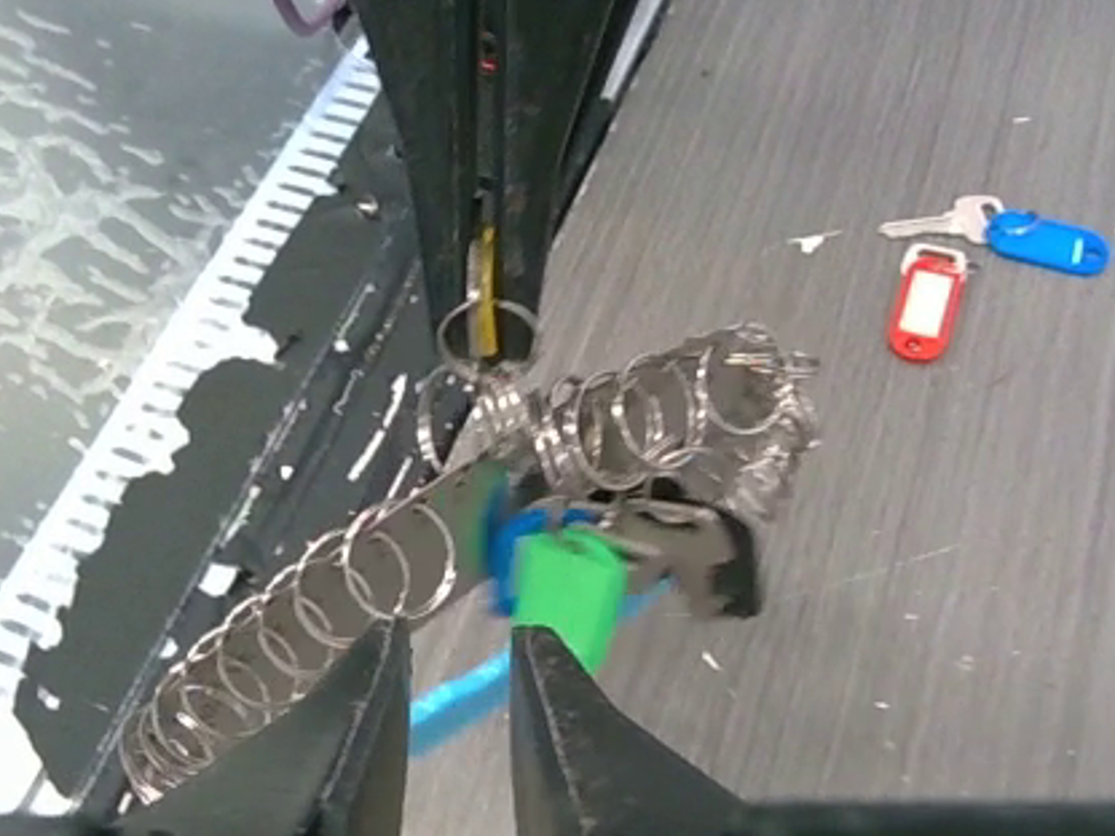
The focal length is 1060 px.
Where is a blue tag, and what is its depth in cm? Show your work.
Pixel: (1027, 239)
Opposite edges: (987, 226), (1109, 259)
Span in the image = √((1109 - 987)² + (259 - 226)²) = 126 px
Real span ≈ 5.0 cm
Distance = focal length × real span / span in the image = 1060 × 5.0 / 126 = 42.1 cm
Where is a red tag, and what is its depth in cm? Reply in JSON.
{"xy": [931, 288], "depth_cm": 41.7}
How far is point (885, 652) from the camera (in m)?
0.358
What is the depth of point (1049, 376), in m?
0.403
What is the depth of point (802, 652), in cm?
36.0
